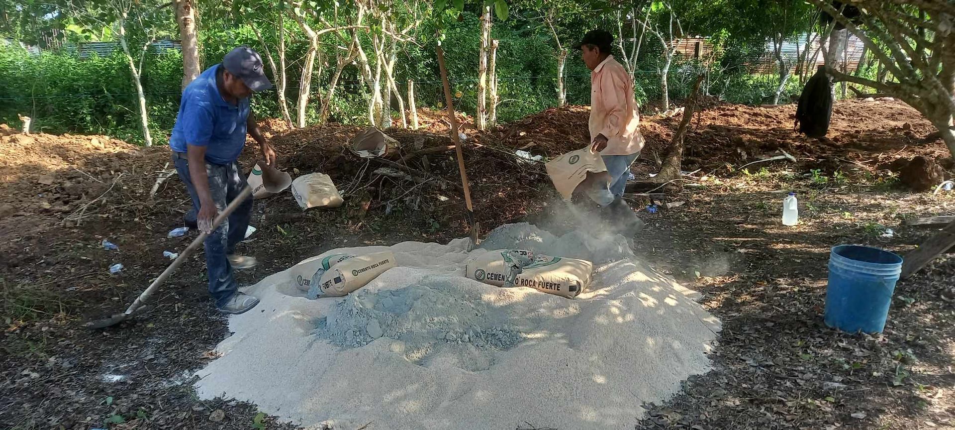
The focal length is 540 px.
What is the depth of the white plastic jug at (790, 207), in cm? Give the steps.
Edge pixels: (791, 192), (789, 226)
True size ≈ 29.5 cm
Apparent size = √((791 − 789)² + (226 − 192)²) = 34 px
Distance from the camera = focal length × true size / apparent size = 540 × 29.5 / 34 = 468.5 cm
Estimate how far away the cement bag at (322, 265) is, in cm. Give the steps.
Edge pixels: (300, 289), (348, 254)
True size ≈ 38.2 cm
Apparent size = √((348 − 300)² + (289 − 254)²) = 59 px
Distance from the camera = focal length × true size / apparent size = 540 × 38.2 / 59 = 349.6 cm
